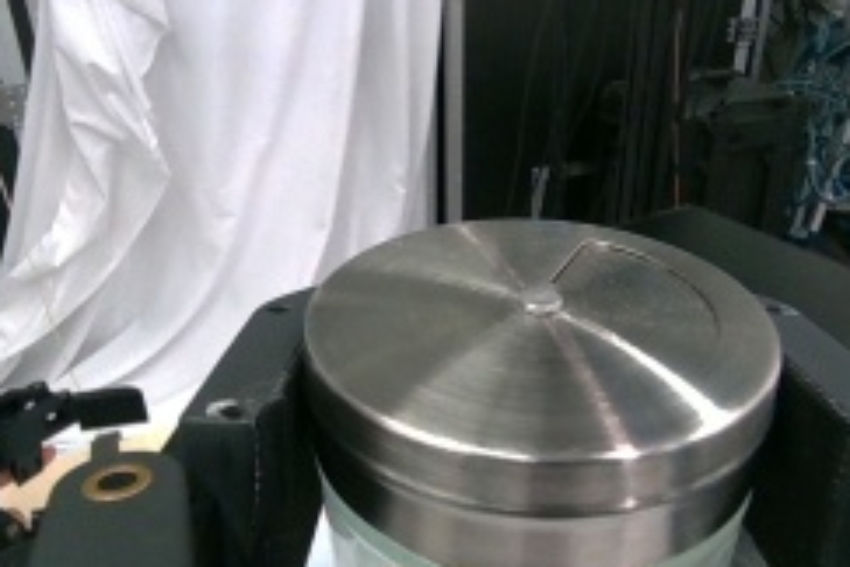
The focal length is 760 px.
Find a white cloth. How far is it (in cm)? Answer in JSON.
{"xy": [232, 124], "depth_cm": 167.6}
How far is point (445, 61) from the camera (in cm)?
186.8
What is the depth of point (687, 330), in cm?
8.4
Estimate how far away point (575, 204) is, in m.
2.191
